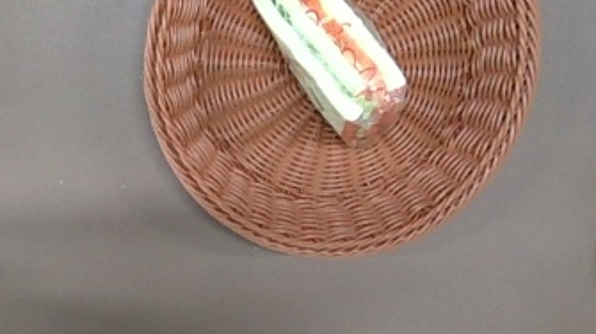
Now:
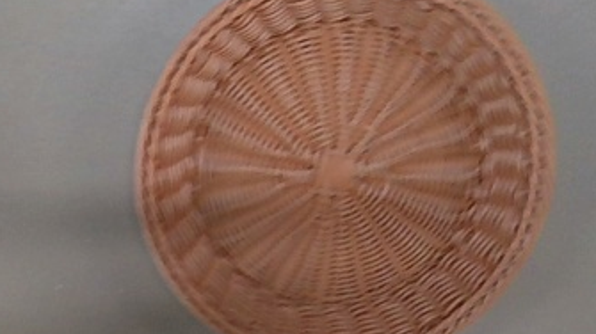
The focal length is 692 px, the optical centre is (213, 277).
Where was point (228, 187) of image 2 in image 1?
[230, 81]
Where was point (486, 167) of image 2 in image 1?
[475, 64]
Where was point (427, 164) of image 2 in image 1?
[420, 60]
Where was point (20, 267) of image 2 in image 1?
[24, 162]
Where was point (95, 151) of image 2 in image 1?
[100, 45]
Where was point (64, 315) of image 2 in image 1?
[68, 210]
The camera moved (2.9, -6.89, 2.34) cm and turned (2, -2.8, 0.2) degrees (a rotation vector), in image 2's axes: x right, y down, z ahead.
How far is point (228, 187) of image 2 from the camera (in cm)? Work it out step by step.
In image 1: (230, 81)
Lens distortion: small
Corrected for the turn = (230, 81) rotated by (-2, 2.8, -0.2) degrees = (263, 106)
Disparity in y = 106 - 187 = -81 px
Pixels from centre = 106 - 277 = -171 px
Depth = (focal length * move down - pixels from centre * move ahead) / disparity = (692 * (-6.89) - (-171) * 2.34) / (-81) = (-4767.88 - (-400.14)) / (-81) = -4367.74 / (-81) = 53.9 cm
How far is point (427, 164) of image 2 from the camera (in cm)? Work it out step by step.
In image 1: (420, 60)
Lens distortion: small
Corrected for the turn = (420, 60) rotated by (-2, 2.8, -0.2) degrees = (454, 82)
Disparity in y = 82 - 164 = -82 px
Pixels from centre = 82 - 277 = -195 px
Depth = (focal length * move down - pixels from centre * move ahead) / disparity = (692 * (-6.89) - (-195) * 2.34) / (-82) = (-4767.88 - (-456.3)) / (-82) = -4311.58 / (-82) = 52.6 cm
